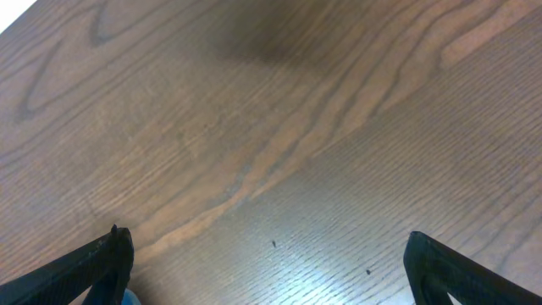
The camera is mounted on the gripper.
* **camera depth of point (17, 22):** 34.0 centimetres
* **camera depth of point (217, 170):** 29.0 centimetres
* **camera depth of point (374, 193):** 25.9 centimetres
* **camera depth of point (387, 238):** 25.7 centimetres
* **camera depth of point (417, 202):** 25.2 centimetres
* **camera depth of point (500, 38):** 24.1 centimetres
